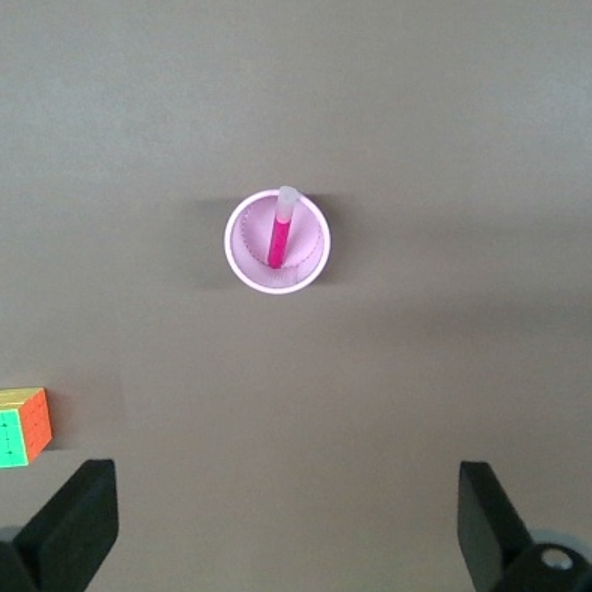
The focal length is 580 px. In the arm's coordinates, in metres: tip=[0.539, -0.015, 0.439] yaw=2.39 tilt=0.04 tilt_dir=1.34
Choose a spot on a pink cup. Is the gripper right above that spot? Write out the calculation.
Pink cup: at (250, 271)
Spot straight below the gripper: (308, 285)
Gap right in the picture ~ -0.052 m
Gap up in the picture ~ 0.023 m
Picture right, in the arm's axes = (cos(yaw), sin(yaw)) = (cos(2.39), sin(2.39)) = (-0.731, 0.683)
Picture up, in the arm's axes = (-sin(yaw), cos(yaw)) = (-0.683, -0.731)
Move = gap right * picture right + gap up * picture up = -0.052 * (-0.731, 0.683) + 0.023 * (-0.683, -0.731) = (0.022, -0.052) m
Target = tip + move = (0.539, -0.015) + (0.022, -0.052) = (0.561, -0.067) m
Distance to move = sqrt(0.022**2 + (-0.052)**2) = 0.056 m
Lined up (within 0.02 m)? 0.056 >= 0.02, so no
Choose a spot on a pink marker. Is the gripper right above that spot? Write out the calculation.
Pink marker: at (289, 196)
Spot straight below the gripper: (308, 285)
Gap right in the picture ~ -0.012 m
Gap up in the picture ~ 0.091 m
Picture right, in the arm's axes = (cos(yaw), sin(yaw)) = (cos(2.39), sin(2.39)) = (-0.731, 0.683)
Picture up, in the arm's axes = (-sin(yaw), cos(yaw)) = (-0.683, -0.731)
Move = gap right * picture right + gap up * picture up = -0.012 * (-0.731, 0.683) + 0.091 * (-0.683, -0.731) = (-0.053, -0.075) m
Target = tip + move = (0.539, -0.015) + (-0.053, -0.075) = (0.486, -0.090) m
Distance to move = sqrt((-0.053)**2 + (-0.075)**2) = 0.092 m
Lined up (within 0.02 m)? 0.092 >= 0.02, so no
